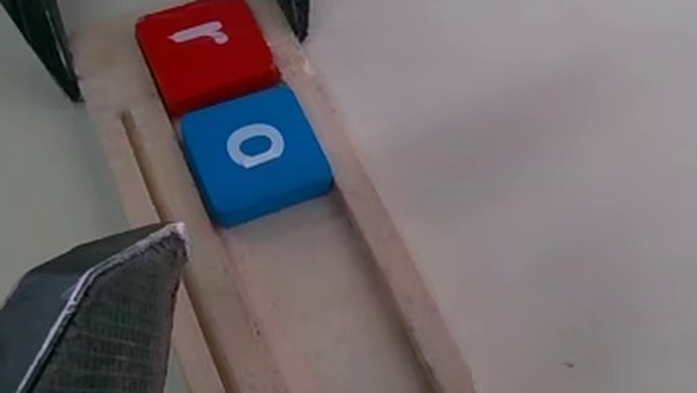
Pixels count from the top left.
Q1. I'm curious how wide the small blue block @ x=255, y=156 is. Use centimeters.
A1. That'd be about 3 centimeters.

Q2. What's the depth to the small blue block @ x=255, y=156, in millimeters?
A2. Its depth is about 199 millimeters.

